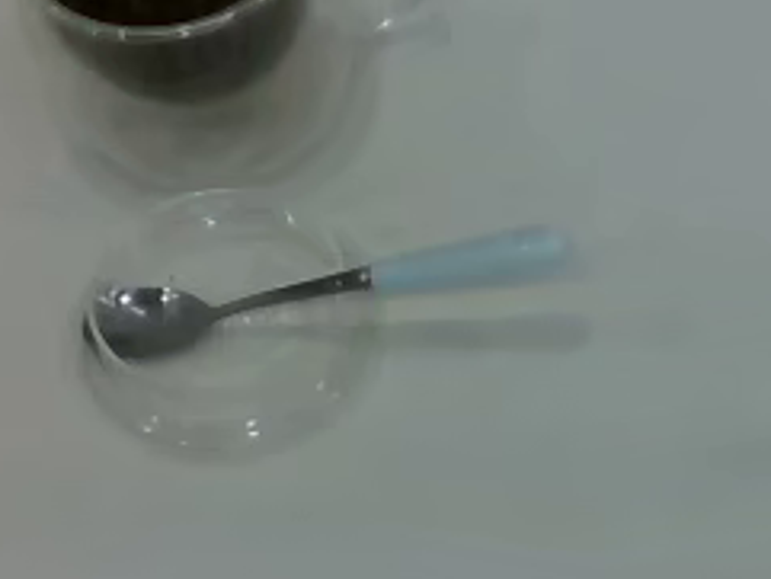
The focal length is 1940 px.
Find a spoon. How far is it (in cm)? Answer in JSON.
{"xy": [145, 318], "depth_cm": 57.0}
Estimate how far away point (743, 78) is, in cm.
61.9
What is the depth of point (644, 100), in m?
0.61
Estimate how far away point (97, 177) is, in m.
0.60
